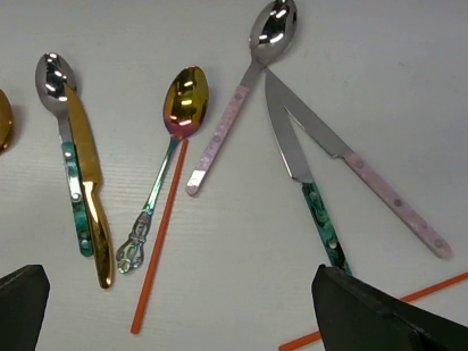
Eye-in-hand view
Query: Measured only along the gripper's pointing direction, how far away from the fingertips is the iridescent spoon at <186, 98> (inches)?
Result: 10.5
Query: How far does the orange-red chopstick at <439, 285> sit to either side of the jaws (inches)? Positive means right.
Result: 8.4
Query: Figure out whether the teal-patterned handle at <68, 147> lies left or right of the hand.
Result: left
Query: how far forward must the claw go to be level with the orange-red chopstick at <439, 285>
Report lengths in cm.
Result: 11.4
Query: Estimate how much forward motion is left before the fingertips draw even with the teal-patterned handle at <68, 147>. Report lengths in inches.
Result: 10.0
